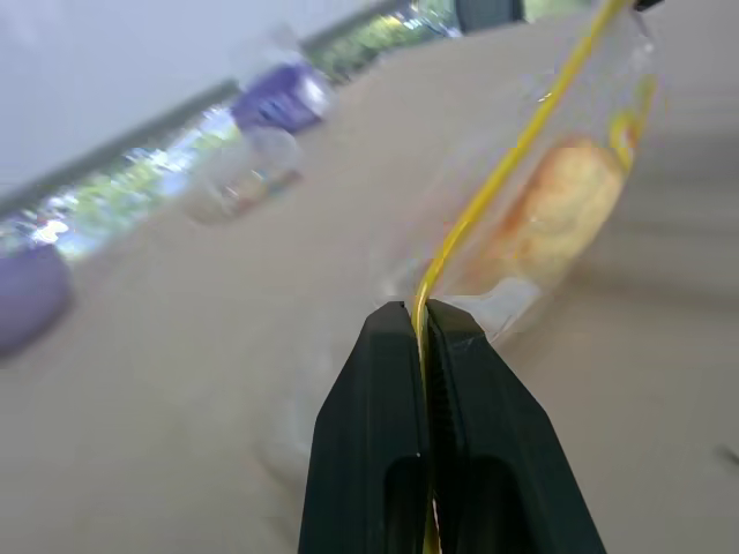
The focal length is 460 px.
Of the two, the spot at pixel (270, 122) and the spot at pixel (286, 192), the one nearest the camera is the spot at pixel (286, 192).
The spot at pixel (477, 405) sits 6.4 cm from the camera.
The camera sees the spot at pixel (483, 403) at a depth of 6.5 cm.
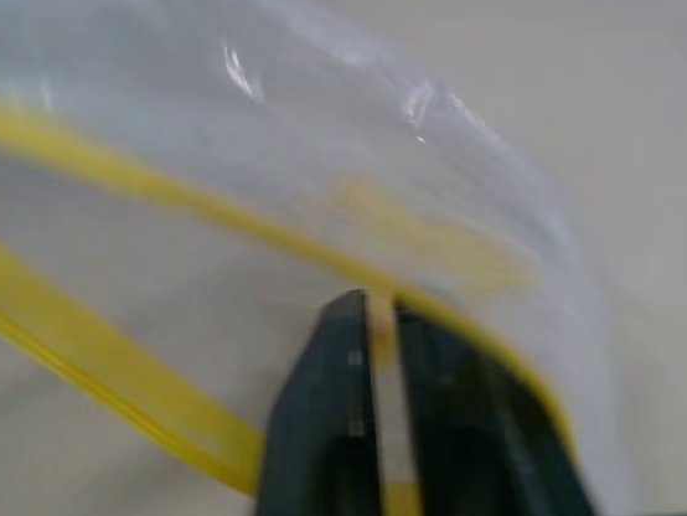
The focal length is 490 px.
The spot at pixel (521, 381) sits 7.0 cm from the camera.
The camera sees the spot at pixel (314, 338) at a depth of 7.9 cm.
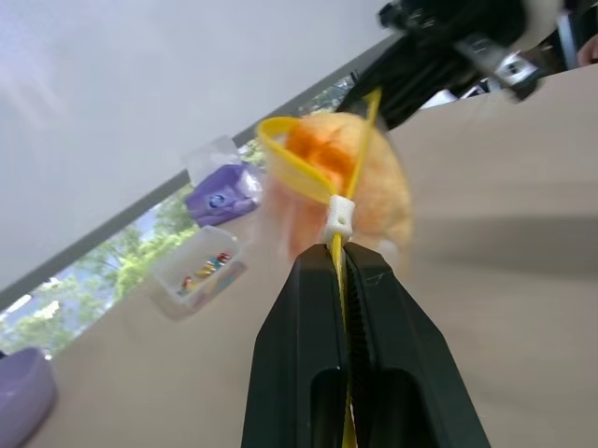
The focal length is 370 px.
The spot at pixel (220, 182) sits 54.1 cm from the camera.
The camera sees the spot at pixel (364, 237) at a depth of 14.3 cm.
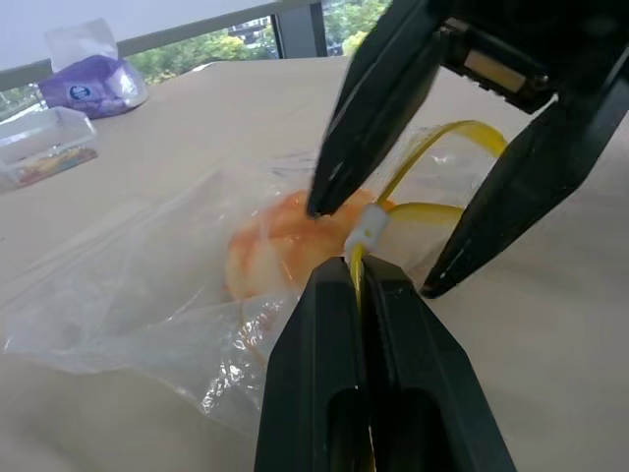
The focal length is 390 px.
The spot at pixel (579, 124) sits 9.3 cm from the camera.
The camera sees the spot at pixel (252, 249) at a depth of 14.7 cm.
